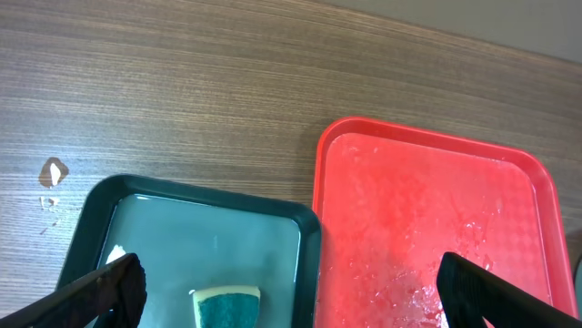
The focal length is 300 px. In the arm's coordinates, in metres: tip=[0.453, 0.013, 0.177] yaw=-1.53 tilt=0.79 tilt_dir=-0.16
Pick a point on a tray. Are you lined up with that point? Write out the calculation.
Tray: at (211, 238)
Going straight down, the gripper lands at: (248, 262)
Offset right in the picture ≈ -0.035 m
Offset up in the picture ≈ 0.020 m
Picture right, in the arm's axes = (cos(yaw), sin(yaw)) = (cos(-1.53), sin(-1.53)) = (0.041, -0.999)
Picture up, in the arm's axes = (-sin(yaw), cos(yaw)) = (0.999, 0.041)
Move = offset right × picture right + offset up × picture up = -0.035 × (0.041, -0.999) + 0.020 × (0.999, 0.041) = (0.019, 0.036) m
New position = tip + move = (0.453, 0.013) + (0.019, 0.036) = (0.472, 0.049) m
Distance to move = √(0.019² + 0.036²) = 0.041 m
Lined up (within 0.02 m)? 0.041 ≥ 0.02, so no
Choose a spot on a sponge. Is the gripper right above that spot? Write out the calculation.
Sponge: at (227, 303)
Going straight down, the gripper lands at: (248, 262)
Offset right in the picture ≈ -0.017 m
Offset up in the picture ≈ -0.030 m
Picture right, in the arm's axes = (cos(yaw), sin(yaw)) = (cos(-1.53), sin(-1.53)) = (0.041, -0.999)
Picture up, in the arm's axes = (-sin(yaw), cos(yaw)) = (0.999, 0.041)
Move = offset right × picture right + offset up × picture up = -0.017 × (0.041, -0.999) + (-0.030) × (0.999, 0.041) = (-0.031, 0.016) m
New position = tip + move = (0.453, 0.013) + (-0.031, 0.016) = (0.422, 0.029) m
Distance to move = √((-0.031)² + 0.016²) = 0.035 m
Lined up (within 0.02 m)? 0.035 ≥ 0.02, so no
